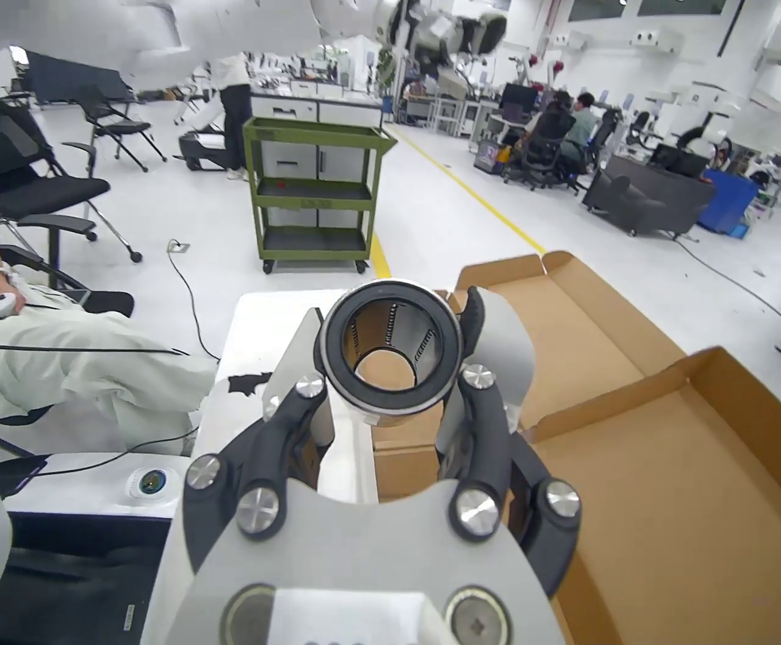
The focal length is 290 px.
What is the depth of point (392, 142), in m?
1.412
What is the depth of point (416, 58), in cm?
38.9
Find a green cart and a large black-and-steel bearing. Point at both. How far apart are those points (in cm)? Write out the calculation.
Green cart: pixel (313, 175), depth: about 174.7 cm
Large black-and-steel bearing: pixel (399, 316), depth: about 11.6 cm
Difference in the image plane: about 91.1 cm
Depth difference = 174.7 - 11.6 = 163.1 cm
Straight-line distance = sqrt(difference in the image plane^2 + depth difference^2) = sqrt(91.1^2 + 163.1^2) = 186.8 cm
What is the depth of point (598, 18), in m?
4.608
